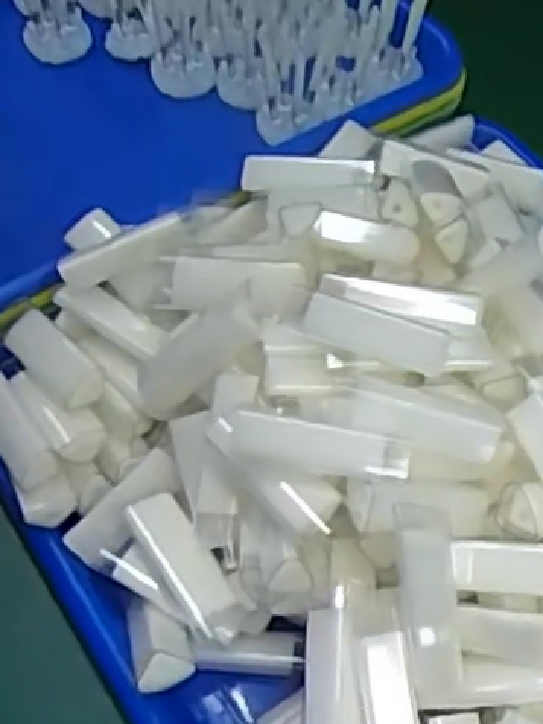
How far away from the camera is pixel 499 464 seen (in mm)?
389

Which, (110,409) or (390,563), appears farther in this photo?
(110,409)

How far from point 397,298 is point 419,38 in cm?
23.1

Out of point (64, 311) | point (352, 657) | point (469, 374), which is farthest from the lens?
point (64, 311)

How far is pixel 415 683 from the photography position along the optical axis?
35.2cm

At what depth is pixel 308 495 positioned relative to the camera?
1.172 ft

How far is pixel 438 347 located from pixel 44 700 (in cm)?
22.5

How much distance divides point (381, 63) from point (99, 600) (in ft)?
1.11

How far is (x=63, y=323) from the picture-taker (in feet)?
1.48

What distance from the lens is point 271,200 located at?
19.04 inches

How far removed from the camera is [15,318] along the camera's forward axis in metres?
0.46

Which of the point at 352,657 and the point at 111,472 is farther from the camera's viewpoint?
the point at 111,472

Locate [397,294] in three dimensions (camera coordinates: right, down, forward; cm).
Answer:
(5.1, -2.7, 39.9)

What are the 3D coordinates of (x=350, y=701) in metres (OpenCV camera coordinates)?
(0.028, 0.118, 0.352)

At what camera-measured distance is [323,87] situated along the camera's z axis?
1.823 ft

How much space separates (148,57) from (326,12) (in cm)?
11.1

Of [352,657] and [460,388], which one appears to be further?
[460,388]

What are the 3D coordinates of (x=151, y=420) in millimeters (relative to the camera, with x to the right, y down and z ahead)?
(-52, 25, 440)

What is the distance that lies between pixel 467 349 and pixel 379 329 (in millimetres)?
39

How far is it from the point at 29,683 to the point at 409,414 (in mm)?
206

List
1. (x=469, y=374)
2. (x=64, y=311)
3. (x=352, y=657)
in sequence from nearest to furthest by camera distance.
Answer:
(x=352, y=657), (x=469, y=374), (x=64, y=311)

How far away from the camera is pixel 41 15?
580 millimetres

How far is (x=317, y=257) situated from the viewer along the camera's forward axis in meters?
0.43
